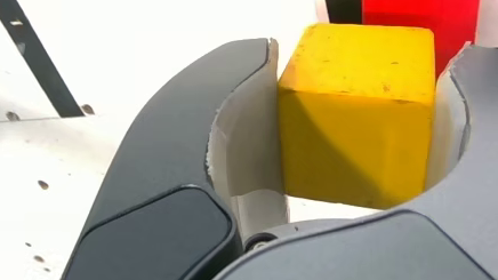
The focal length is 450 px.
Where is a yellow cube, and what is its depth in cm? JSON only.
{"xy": [355, 85], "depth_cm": 11.2}
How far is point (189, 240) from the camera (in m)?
0.07
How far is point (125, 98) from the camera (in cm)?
27.1
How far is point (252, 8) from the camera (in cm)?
21.7
